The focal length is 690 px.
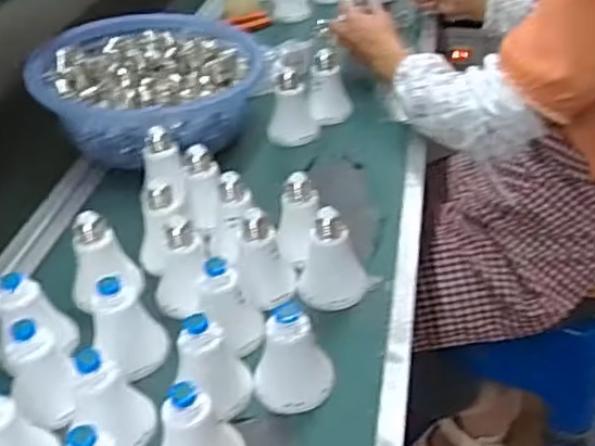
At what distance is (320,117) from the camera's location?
36.21 inches

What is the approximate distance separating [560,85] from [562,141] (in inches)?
5.57

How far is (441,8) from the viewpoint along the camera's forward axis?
1.206 m

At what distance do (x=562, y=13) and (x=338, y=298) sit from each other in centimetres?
38.3

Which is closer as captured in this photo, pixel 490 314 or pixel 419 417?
pixel 490 314

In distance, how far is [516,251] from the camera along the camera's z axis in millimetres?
880

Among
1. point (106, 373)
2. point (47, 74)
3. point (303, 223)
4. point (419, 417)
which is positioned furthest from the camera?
point (419, 417)

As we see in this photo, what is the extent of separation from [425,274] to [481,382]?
274 mm

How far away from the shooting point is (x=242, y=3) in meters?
1.245

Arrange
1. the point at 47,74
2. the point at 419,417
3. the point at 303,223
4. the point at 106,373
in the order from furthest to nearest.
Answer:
the point at 419,417 → the point at 47,74 → the point at 303,223 → the point at 106,373

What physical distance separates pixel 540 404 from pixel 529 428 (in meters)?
0.047

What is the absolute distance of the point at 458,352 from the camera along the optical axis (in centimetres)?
107.4

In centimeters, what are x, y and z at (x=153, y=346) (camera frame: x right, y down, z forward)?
(-12.3, 10.7, 60.9)

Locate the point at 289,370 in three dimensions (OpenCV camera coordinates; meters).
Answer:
(-0.006, 0.117, 0.552)

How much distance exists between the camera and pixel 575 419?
1025 mm

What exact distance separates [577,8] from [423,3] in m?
0.551

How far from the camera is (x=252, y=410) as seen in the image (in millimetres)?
565

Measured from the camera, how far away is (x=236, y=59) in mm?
899

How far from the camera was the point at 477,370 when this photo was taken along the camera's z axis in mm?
1062

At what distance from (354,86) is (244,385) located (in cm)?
60.8

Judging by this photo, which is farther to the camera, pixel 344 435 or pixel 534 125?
pixel 534 125

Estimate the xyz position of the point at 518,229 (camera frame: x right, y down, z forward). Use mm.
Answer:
(290, 9, 889)

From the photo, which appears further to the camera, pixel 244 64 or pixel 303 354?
pixel 244 64
